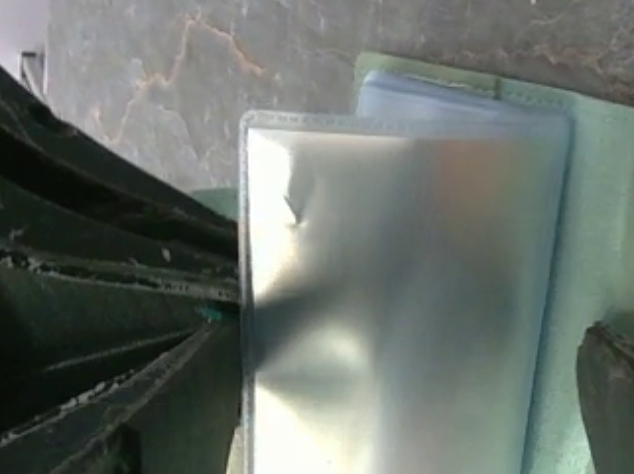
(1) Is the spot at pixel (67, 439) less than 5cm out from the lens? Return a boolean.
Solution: False
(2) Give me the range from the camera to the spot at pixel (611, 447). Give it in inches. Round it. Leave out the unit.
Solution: 5
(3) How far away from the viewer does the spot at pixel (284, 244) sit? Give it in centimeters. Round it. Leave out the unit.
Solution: 14
